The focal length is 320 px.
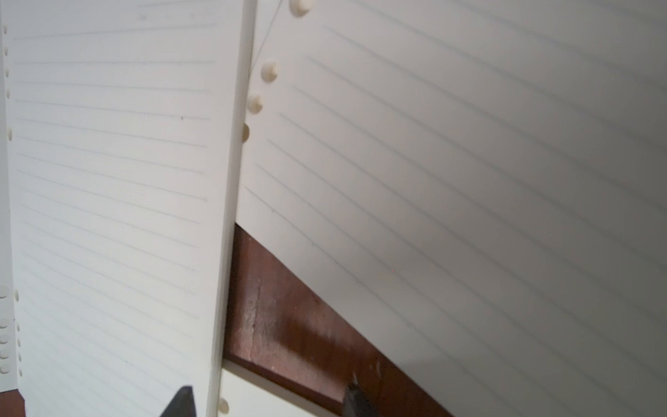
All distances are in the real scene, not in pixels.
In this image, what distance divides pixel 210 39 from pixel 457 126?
0.249 ft

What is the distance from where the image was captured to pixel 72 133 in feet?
0.412

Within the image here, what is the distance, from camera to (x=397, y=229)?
87mm

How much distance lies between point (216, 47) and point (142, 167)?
5.1cm

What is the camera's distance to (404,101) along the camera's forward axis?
0.275 feet

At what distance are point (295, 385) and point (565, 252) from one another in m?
0.080

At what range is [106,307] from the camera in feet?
0.424

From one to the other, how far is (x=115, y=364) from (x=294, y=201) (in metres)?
0.119

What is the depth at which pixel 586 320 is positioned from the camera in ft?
0.254

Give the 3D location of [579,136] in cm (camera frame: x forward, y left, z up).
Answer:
(7.5, -4.8, 1.3)

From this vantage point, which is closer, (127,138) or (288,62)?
(288,62)

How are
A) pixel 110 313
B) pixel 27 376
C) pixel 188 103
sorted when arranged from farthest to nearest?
pixel 27 376, pixel 110 313, pixel 188 103

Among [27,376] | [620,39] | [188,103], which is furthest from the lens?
[27,376]

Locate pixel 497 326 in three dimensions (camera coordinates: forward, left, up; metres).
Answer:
(0.083, -0.038, -0.026)

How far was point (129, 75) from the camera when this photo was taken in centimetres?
11.1

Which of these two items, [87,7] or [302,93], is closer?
[302,93]

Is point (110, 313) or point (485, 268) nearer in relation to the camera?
point (485, 268)

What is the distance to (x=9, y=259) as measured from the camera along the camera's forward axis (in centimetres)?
15.5

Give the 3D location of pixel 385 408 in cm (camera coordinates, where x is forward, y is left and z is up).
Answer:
(9.3, -1.4, -5.4)

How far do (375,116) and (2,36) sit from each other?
194mm

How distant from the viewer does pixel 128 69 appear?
0.363 feet

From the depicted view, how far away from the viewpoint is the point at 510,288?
0.081m

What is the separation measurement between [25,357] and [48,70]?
158 millimetres
